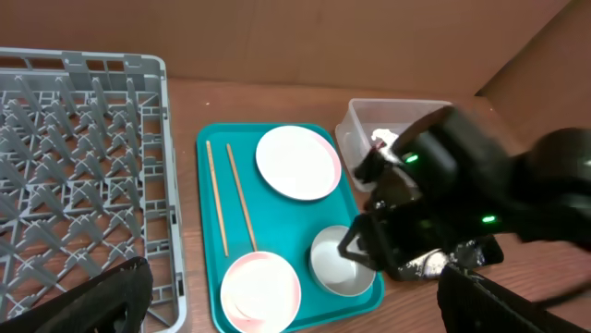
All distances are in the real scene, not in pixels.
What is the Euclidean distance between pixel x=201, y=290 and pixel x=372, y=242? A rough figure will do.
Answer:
Somewhere around 11 in.
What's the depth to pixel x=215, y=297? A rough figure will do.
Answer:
I'd say 18 in.
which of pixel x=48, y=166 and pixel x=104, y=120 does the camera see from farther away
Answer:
The farther one is pixel x=104, y=120.
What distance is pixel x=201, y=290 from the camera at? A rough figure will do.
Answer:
Approximately 18 in.
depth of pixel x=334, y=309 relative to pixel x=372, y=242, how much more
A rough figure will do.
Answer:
Approximately 7 in.
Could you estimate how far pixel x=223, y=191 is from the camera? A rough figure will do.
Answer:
22 in from the camera.
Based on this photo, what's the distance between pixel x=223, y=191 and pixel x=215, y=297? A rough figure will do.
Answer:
~7 in
